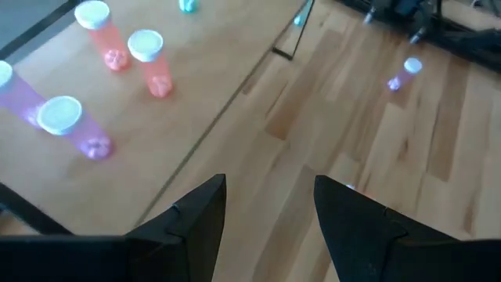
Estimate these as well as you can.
Input: Sweeping your eyes across from the left edge, would the white cap at (145, 42) be seen after or before the midpoint?
Output: before
Input: Looking at this photo's reflection in a mirror, which side of the picture is the white cap at (145, 42) on, left or right?
Output: right
